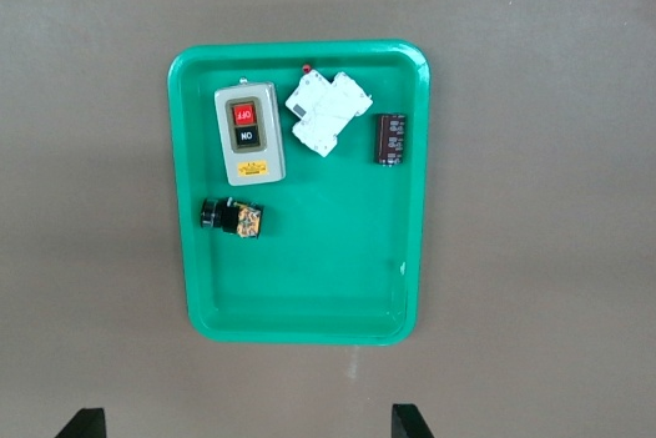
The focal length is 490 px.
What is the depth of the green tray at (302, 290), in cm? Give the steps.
Actual size ≈ 33.3 cm
Edges: (299, 43), (299, 342)
Size in pixels = 342 - 43 = 299 px
Depth = focal length × actual size / size in pixels = 490 × 33.3 / 299 = 54.6 cm
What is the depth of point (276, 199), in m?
0.55
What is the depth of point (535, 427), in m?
0.61
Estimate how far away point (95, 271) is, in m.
0.60
